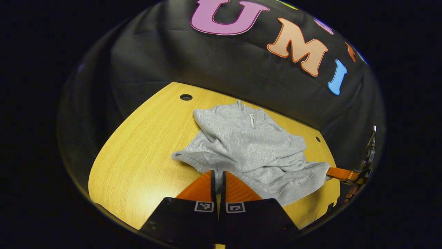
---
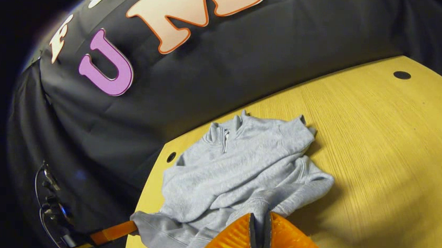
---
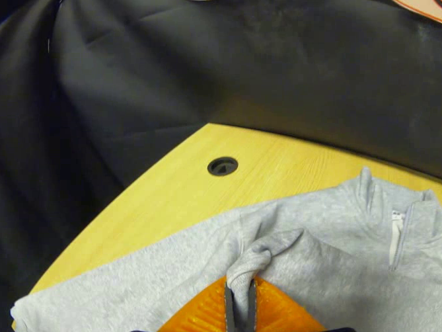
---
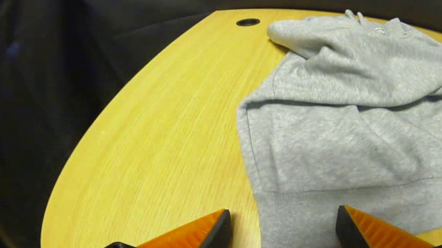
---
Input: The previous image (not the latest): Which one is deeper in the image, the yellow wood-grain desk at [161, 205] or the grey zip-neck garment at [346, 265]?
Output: yellow wood-grain desk
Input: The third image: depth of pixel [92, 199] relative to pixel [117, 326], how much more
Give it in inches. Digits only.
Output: 22.3
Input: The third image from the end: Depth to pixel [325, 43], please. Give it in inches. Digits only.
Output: 14.7
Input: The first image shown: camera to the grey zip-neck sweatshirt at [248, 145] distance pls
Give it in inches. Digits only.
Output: 11.3
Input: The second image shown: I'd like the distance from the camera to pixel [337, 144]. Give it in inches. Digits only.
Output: 9.9
